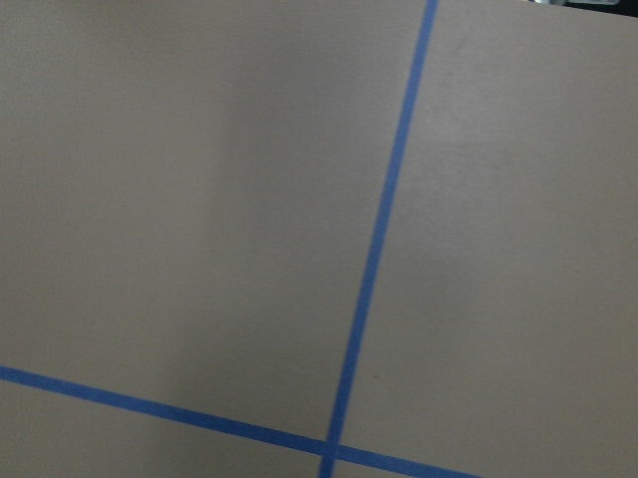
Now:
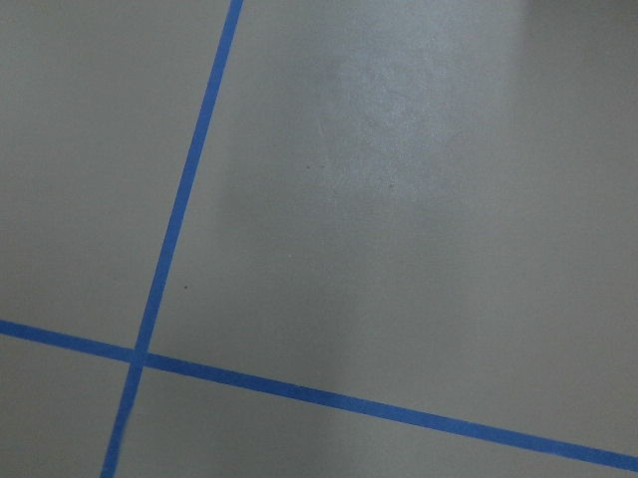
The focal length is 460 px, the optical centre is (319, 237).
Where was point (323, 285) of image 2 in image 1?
[457, 359]
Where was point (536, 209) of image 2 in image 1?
out of view
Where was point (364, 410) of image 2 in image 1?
out of view
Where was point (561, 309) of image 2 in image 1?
out of view
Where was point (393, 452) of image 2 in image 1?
out of view
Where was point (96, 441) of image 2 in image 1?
out of view
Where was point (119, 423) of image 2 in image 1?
out of view
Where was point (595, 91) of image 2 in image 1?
out of view
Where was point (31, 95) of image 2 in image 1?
[160, 165]
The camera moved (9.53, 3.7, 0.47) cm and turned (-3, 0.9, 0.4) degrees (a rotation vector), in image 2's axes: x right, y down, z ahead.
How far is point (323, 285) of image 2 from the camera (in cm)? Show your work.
Same point in image 1: (457, 359)
Lens distortion: small
Without the rotation = (457, 359) rotated by (3, -0.9, -0.4) degrees = (448, 332)
Disparity in x = 448 - 323 = 125 px
Pixels from centre = 448 - 319 = 129 px
Depth = (focal length · move right - pixels from centre · move ahead) / disparity = (460 · 9.53 - 129 · 0.47) / 125 = (4383.8 - 60.63) / 125 = 4323.17 / 125 = 34.6 cm
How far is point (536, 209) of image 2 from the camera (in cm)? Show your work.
Same point in image 1: out of view, so can't triangulate
Depth ≈ 35.5 cm
